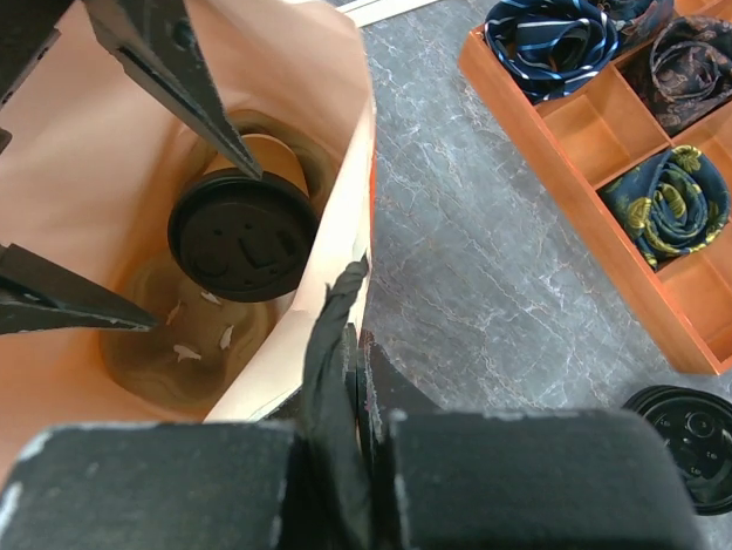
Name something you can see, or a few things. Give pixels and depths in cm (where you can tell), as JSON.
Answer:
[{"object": "bag", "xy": [300, 65]}, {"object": "black-lidded tan takeout coffee", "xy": [241, 235], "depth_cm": 24.1}]

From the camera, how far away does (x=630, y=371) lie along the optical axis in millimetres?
397

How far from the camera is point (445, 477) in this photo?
0.032 m

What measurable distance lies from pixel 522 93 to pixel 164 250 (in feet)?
1.028

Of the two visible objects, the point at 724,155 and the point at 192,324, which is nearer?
the point at 192,324

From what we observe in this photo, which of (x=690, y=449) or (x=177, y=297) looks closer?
(x=177, y=297)

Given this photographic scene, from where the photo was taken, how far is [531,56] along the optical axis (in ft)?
1.278

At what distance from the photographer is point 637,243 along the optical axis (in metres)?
0.371

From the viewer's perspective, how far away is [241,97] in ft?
0.789

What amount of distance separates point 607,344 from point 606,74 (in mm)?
236

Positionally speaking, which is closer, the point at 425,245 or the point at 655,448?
the point at 655,448

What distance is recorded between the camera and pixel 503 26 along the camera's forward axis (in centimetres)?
38.8

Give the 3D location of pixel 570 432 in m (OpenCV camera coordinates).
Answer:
(0.015, 0.012, 0.034)

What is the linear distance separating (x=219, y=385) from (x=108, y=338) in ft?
0.257

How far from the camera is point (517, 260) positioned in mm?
410

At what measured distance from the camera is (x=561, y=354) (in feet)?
1.304

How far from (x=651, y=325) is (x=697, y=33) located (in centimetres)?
24.5

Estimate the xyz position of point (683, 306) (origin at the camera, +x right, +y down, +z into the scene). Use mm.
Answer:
(282, 28, 403)
